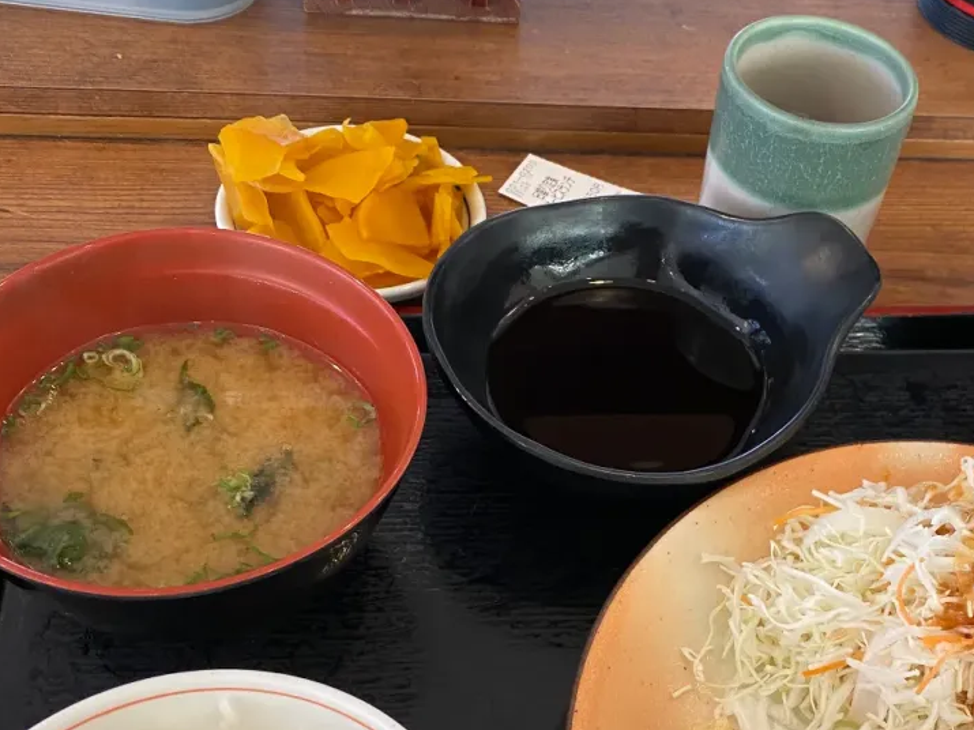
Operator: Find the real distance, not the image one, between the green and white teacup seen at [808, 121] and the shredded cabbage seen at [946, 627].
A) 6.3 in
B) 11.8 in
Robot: A) 6.3 in
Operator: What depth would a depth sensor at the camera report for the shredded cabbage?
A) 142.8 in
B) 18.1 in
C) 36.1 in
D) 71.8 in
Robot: B) 18.1 in
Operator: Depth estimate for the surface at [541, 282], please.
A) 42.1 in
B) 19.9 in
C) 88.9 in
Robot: B) 19.9 in
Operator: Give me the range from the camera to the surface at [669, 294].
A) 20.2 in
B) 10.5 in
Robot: A) 20.2 in
